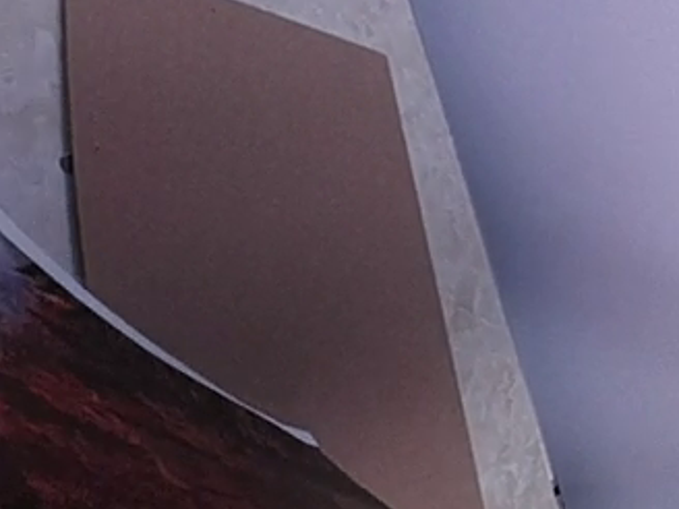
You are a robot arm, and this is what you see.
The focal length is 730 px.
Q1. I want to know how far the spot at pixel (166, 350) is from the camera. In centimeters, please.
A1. That's 36.0 cm.

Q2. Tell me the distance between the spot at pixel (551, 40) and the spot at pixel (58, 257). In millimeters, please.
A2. Approximately 518 mm.

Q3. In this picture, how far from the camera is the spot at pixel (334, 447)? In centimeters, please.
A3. 43.3 cm.

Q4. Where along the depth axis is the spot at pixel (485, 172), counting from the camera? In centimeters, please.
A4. It's roughly 72.7 cm from the lens.

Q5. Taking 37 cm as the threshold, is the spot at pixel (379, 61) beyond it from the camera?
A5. yes

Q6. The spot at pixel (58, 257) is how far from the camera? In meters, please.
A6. Estimated at 0.327 m.

